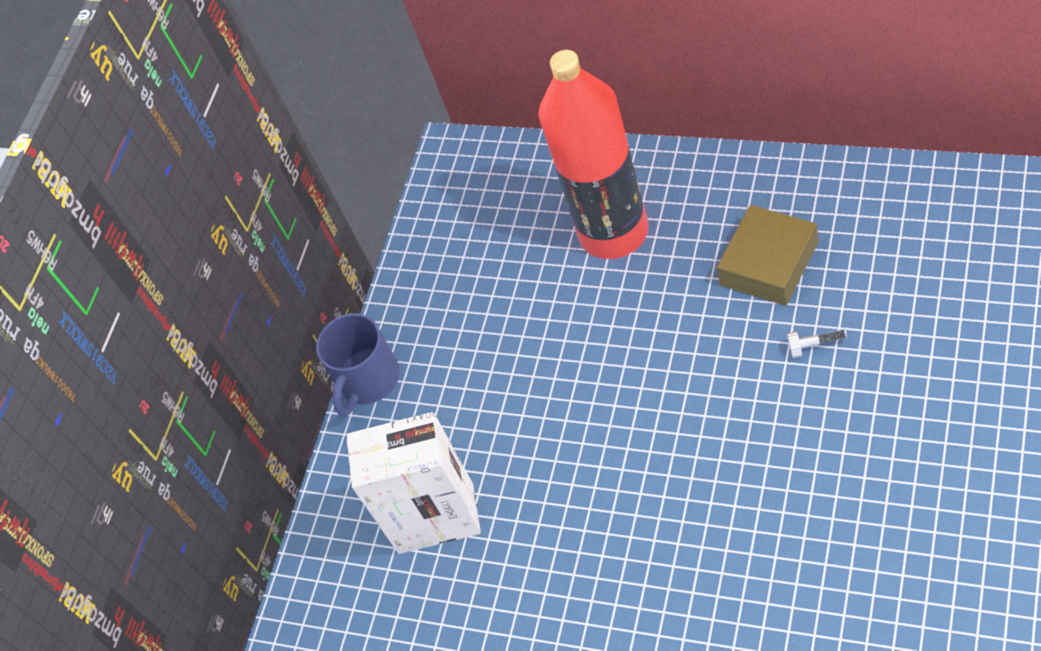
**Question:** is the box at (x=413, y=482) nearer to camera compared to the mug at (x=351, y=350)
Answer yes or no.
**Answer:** Yes.

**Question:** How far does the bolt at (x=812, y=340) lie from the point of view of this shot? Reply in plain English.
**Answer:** The bolt at (x=812, y=340) sits about 1.72 m away.

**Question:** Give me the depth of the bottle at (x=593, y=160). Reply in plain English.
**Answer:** The camera is 1.71 m from the bottle at (x=593, y=160).

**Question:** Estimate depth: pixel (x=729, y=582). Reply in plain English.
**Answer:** Looks like 1.61 m.

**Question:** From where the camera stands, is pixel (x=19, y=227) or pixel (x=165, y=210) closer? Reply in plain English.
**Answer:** Pixel (x=19, y=227).

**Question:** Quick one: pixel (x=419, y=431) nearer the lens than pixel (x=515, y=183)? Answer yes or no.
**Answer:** Yes.

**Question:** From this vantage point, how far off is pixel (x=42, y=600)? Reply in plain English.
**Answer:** 1.69 m, roughly.

